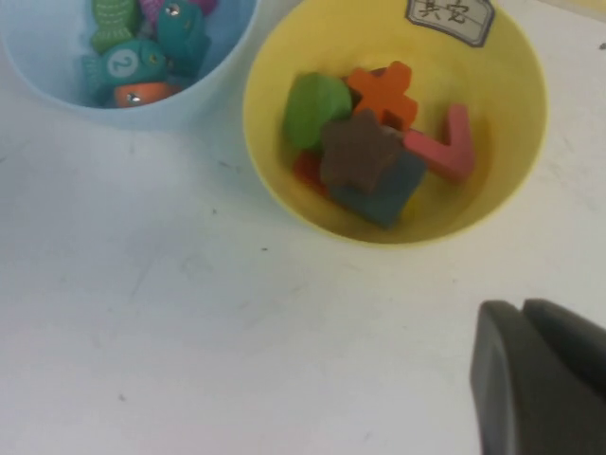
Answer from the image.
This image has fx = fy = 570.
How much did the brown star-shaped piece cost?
Can't tell from the photo
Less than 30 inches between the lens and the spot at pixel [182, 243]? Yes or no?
yes
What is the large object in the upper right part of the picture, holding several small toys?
A yellow bowl
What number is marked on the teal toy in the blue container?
2
